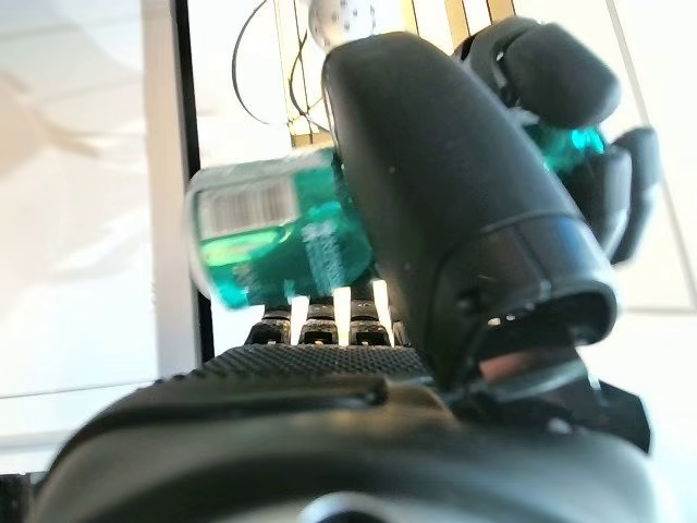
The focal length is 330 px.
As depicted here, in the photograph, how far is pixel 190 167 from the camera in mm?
372

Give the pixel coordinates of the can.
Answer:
(273,233)

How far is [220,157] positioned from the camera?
0.359m

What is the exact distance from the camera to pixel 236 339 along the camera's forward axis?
13.07 inches
